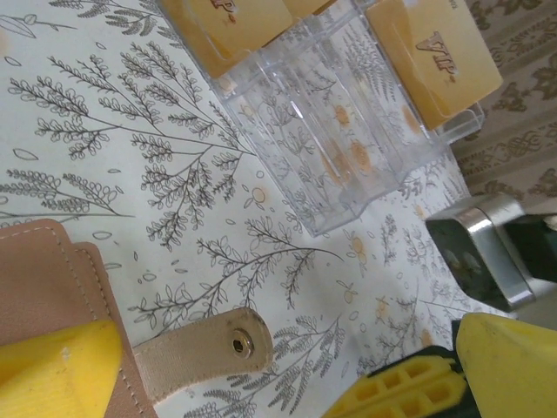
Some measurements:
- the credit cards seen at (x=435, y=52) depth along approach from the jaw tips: 16.1cm
